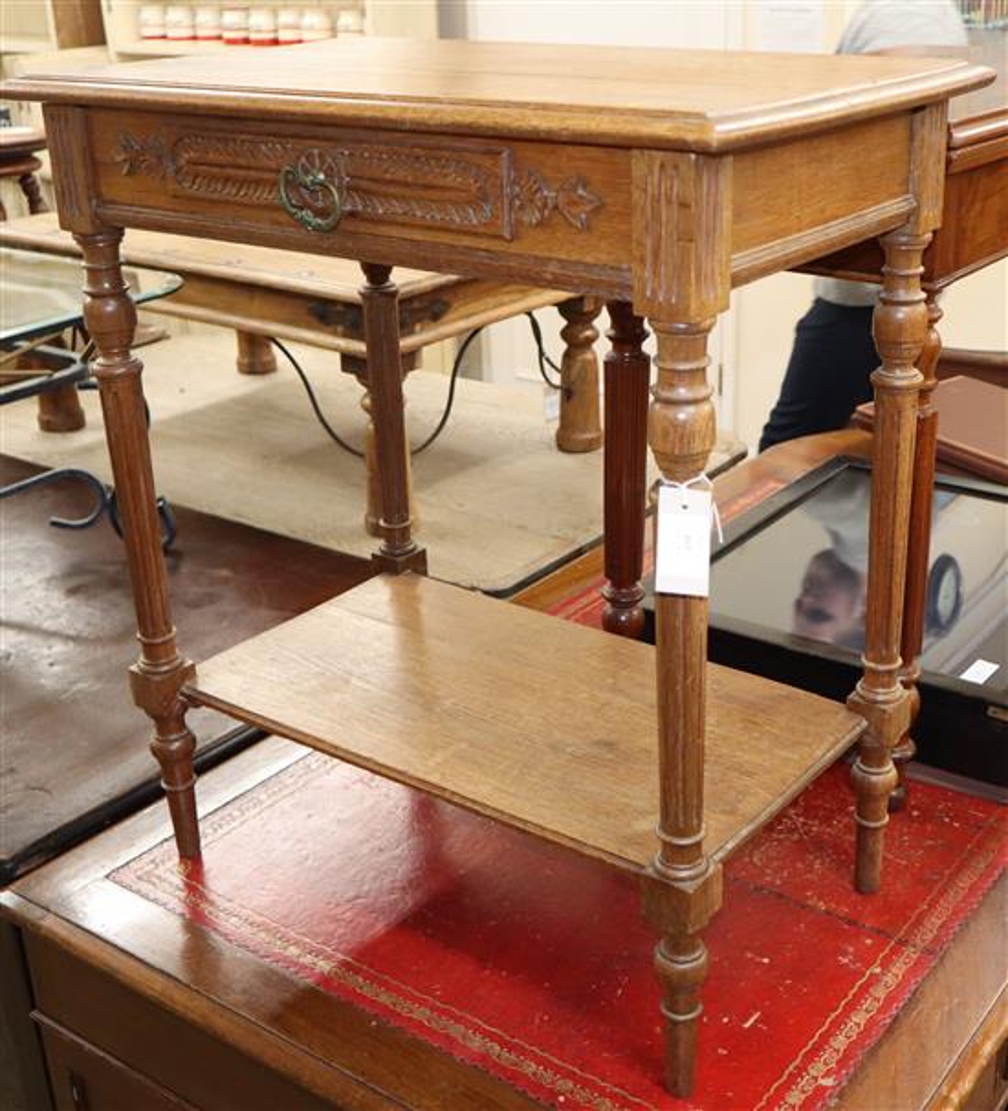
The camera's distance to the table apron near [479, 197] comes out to 1.66 m.
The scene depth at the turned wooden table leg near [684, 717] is 1.69 m.
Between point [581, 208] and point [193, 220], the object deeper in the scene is point [193, 220].
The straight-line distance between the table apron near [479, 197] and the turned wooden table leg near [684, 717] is 0.42 m.
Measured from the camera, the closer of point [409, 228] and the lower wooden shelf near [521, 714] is point [409, 228].
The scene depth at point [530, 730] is 1.97 m.
